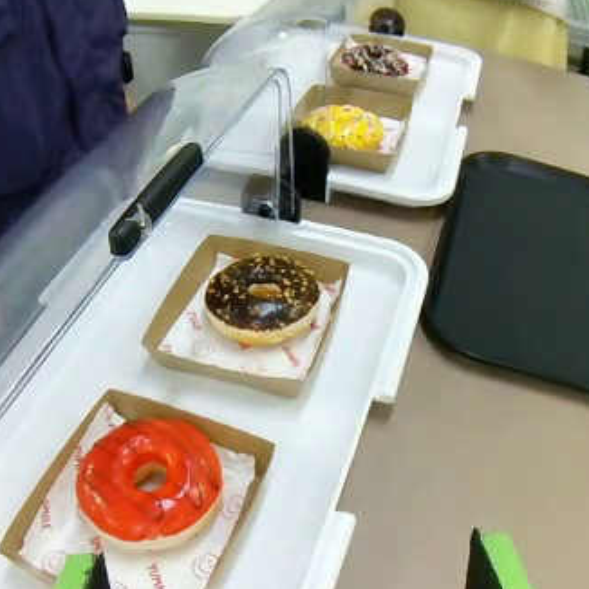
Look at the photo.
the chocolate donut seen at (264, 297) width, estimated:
9.4 cm
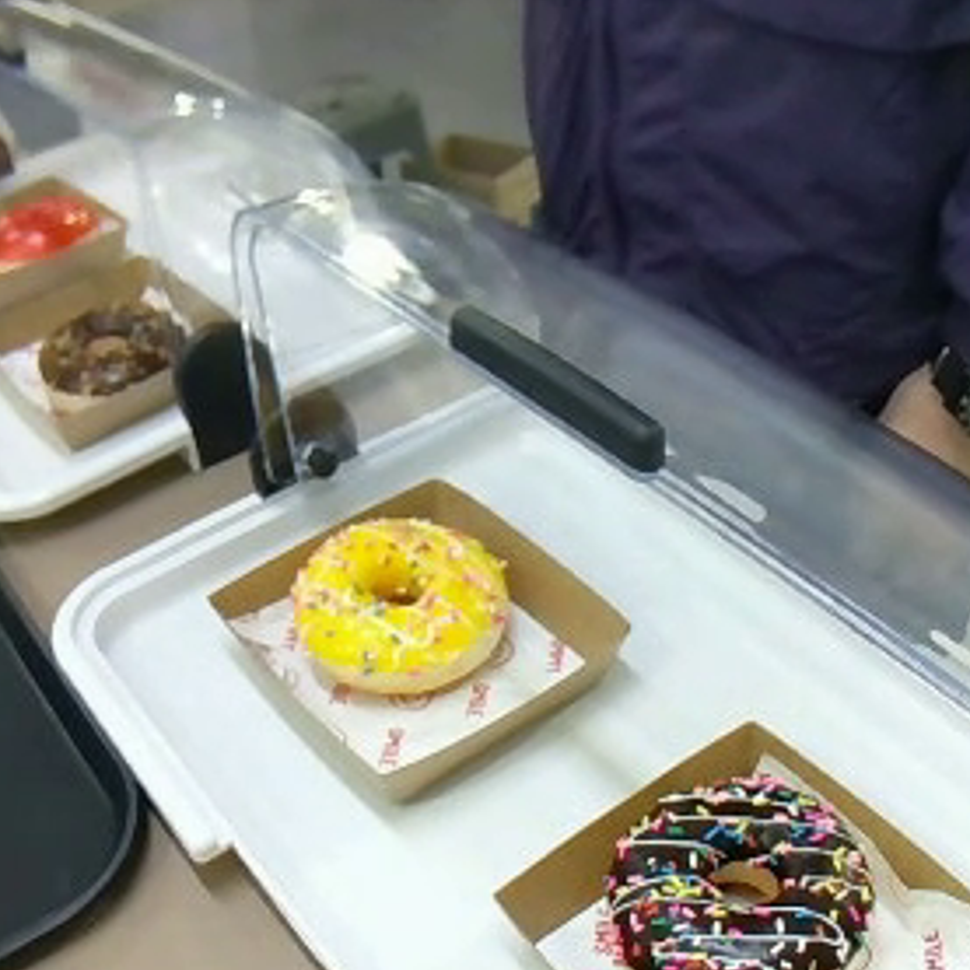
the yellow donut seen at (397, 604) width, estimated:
8.6 cm
